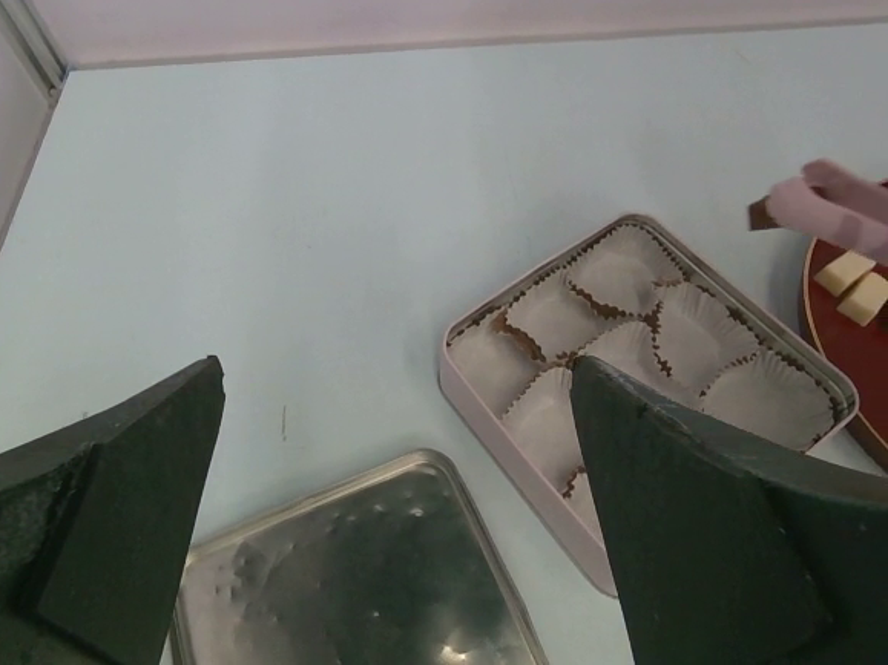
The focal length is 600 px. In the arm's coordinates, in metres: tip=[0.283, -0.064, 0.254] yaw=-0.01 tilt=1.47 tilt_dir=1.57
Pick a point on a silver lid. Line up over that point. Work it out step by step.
Silver lid: at (368, 573)
Going straight down, the gripper lands at: (417, 557)
Gap right in the image ~ -0.028 m
Gap up in the image ~ -0.008 m
Image right, in the arm's axes = (cos(yaw), sin(yaw)) = (cos(-0.01), sin(-0.01)) = (1.000, -0.010)
Image up, in the arm's axes = (-sin(yaw), cos(yaw)) = (0.010, 1.000)
Move = gap right * image right + gap up * image up = -0.028 * (1.000, -0.010) + (-0.008) * (0.010, 1.000) = (-0.028, -0.008) m
New position = tip + move = (0.283, -0.064) + (-0.028, -0.008) = (0.255, -0.072) m
Distance to move = sqrt((-0.028)**2 + (-0.008)**2) = 0.029 m
Already lined up (within 0.02 m)? 0.029 >= 0.02, so no
